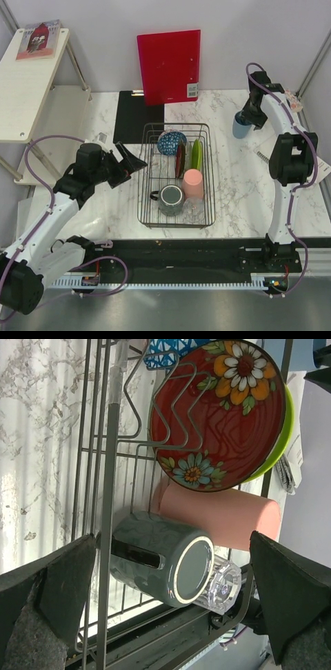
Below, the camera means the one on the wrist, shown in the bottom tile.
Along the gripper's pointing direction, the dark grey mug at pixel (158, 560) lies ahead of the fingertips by 38 millimetres.
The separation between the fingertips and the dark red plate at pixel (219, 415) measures 189 millimetres.
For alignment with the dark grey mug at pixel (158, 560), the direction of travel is left.
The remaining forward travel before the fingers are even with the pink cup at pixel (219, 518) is 96 millimetres.
